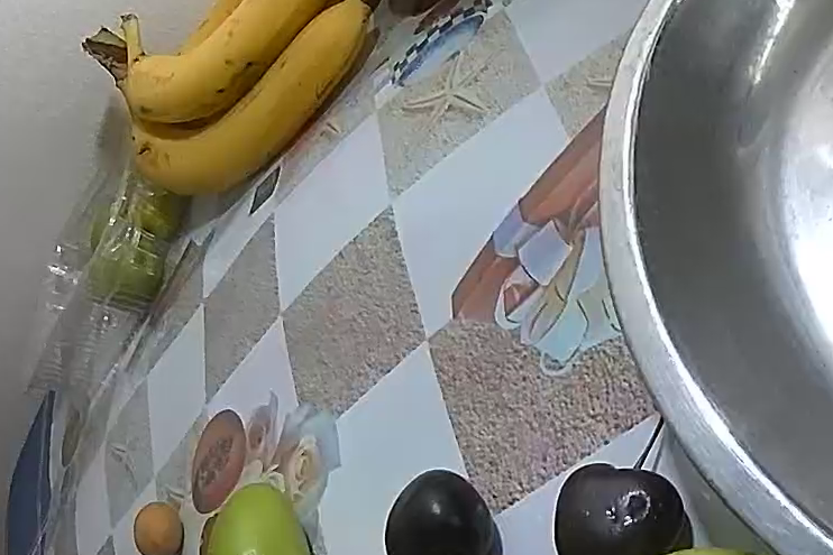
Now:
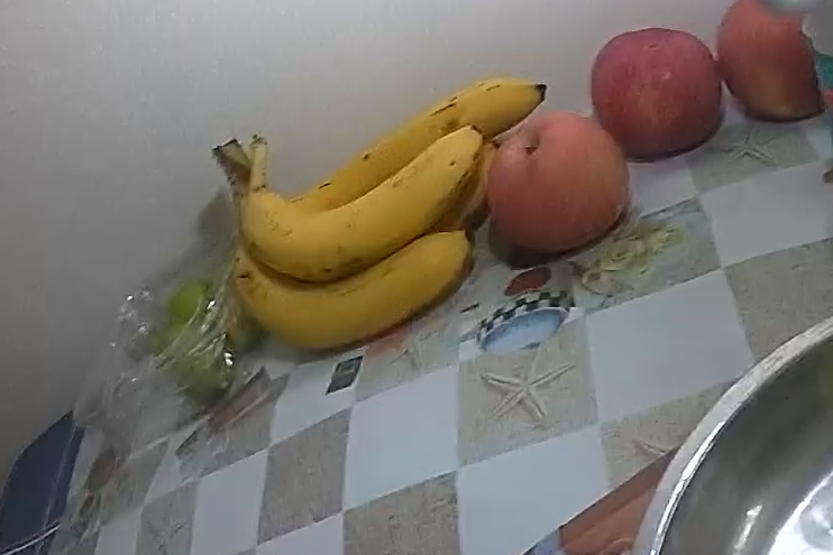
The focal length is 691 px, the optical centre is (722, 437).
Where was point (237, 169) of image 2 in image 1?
[112, 53]
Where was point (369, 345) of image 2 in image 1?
[287, 153]
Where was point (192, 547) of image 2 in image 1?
[153, 449]
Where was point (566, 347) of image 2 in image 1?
[489, 39]
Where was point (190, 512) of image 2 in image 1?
[145, 415]
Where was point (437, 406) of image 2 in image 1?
[360, 158]
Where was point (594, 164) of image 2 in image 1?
out of view
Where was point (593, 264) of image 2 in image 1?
out of view
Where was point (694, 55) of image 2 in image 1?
out of view
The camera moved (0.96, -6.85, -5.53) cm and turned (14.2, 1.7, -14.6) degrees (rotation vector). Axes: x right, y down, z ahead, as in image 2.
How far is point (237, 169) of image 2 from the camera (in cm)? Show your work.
In image 1: (112, 53)
Lens distortion: too large to triangulate
Depth by eye: about 31.9 cm
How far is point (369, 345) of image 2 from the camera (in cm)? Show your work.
In image 1: (287, 153)
Lens distortion: too large to triangulate
Depth by eye: about 34.6 cm
